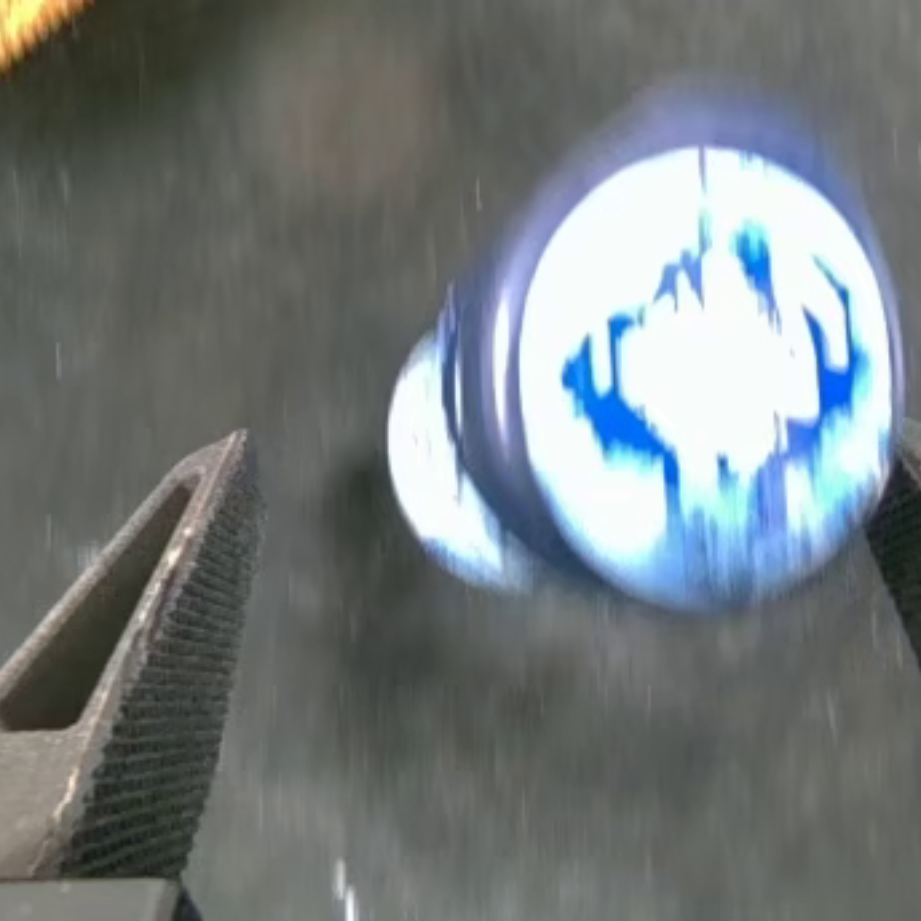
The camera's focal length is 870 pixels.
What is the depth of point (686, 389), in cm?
8.2
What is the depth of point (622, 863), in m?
0.160
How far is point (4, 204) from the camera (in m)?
0.146
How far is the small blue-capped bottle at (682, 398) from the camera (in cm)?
8.7
